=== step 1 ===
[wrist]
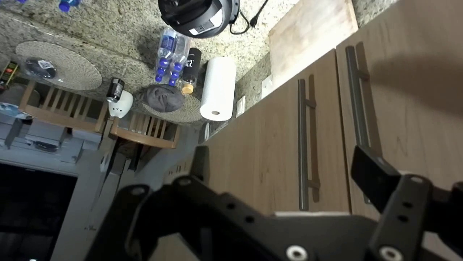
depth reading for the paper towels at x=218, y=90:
125.2 cm
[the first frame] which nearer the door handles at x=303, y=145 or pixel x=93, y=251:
pixel x=93, y=251
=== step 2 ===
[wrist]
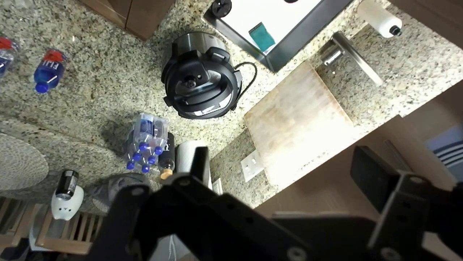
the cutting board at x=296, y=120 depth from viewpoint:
102.2 cm
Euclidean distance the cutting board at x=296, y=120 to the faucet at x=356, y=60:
34.4 cm
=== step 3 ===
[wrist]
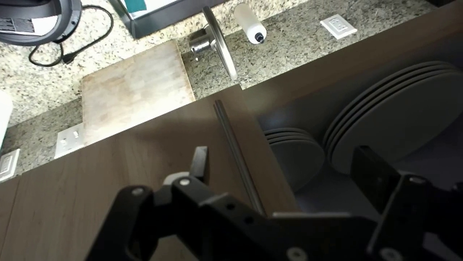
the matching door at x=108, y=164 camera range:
41.9 cm
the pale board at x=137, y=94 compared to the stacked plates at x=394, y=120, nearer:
the stacked plates
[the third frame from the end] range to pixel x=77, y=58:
124.7 cm
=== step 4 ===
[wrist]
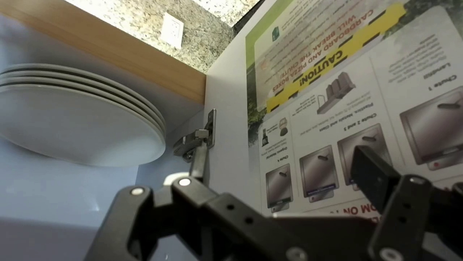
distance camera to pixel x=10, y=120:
39.1 cm
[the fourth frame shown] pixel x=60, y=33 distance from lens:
32.9 cm
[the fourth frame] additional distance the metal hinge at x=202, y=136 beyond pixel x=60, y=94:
6.6 cm
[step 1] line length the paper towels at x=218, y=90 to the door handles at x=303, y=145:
92.1 cm
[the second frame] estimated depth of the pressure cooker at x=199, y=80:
76.5 cm
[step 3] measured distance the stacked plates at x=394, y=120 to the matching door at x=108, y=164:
47.8 cm
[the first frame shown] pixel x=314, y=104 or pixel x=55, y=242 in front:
pixel x=314, y=104
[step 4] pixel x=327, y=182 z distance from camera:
20.1 cm
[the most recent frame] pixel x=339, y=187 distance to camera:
19.1 cm
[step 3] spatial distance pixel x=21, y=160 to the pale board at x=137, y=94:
48.1 cm
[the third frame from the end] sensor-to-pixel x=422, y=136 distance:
46.8 cm
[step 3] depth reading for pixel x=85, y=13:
82.9 cm
